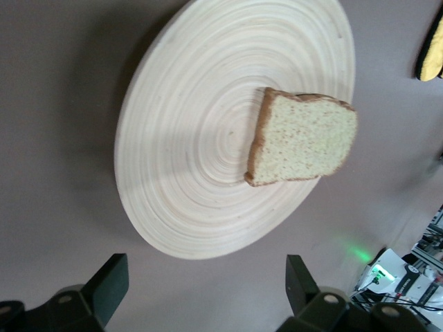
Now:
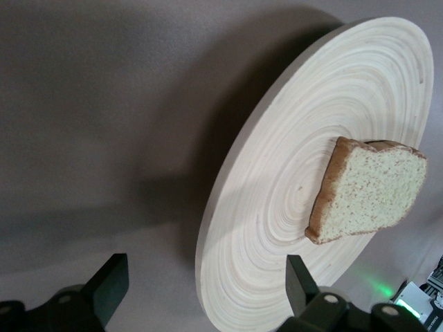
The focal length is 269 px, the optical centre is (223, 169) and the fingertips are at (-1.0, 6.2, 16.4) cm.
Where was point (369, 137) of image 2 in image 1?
[301, 91]
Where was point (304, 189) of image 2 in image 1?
[237, 134]
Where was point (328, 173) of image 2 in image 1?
[259, 121]
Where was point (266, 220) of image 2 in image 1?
[198, 160]
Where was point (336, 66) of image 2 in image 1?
[238, 15]
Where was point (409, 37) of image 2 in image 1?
out of view
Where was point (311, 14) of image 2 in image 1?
out of view
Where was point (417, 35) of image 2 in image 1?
out of view
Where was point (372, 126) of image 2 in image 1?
[301, 79]
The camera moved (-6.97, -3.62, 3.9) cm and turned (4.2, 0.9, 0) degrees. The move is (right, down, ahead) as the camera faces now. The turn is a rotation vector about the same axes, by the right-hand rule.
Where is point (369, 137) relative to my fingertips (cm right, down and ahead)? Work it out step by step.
Match in image 1: (301, 91)
Lens distortion: small
Corrected for the turn = (301, 91) rotated by (-4.2, -0.9, 0) degrees = (295, 112)
Disparity in x = 295 - 369 = -74 px
Pixels from centre = 295 - 223 = 72 px
Depth = (focal length · move right - pixels from centre · move ahead) / disparity = (269 · (-6.97) - 72 · 3.9) / (-74) = (-1874.93 - 280.8) / (-74) = -2155.73 / (-74) = 29.1 cm
Right of the camera ≈ 16.0 cm
Down from the camera ≈ -3.4 cm
From the fingertips = (right, down, depth) - fingertips = (16.0, -3.4, 29.1) - (-1.0, 6.2, 16.4) = (17.0, -9.6, 12.7) cm
Between the fingers? no
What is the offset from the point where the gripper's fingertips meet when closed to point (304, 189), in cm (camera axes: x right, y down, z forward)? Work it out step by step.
Match in image 1: (237, 134)
Lens distortion: small
Corrected for the turn = (237, 134) rotated by (-4.2, -0.9, 0) degrees = (233, 154)
Disparity in x = 233 - 304 = -71 px
Pixels from centre = 233 - 223 = 10 px
Depth = (focal length · move right - pixels from centre · move ahead) / disparity = (269 · (-6.97) - 10 · 3.9) / (-71) = (-1874.93 - 39) / (-71) = -1913.93 / (-71) = 27.0 cm
Right of the camera = (x - centre x) · depth / focal length = (304 - 223) · 27.0 / 269 = 8.1 cm
Down from the camera = (y - centre y) · depth / focal length = (189 - 169) · 27.0 / 269 = 2.0 cm
From the fingertips = (right, down, depth) - fingertips = (8.1, 2.0, 27.0) - (-1.0, 6.2, 16.4) = (9.1, -4.2, 10.6) cm
Between the fingers? no
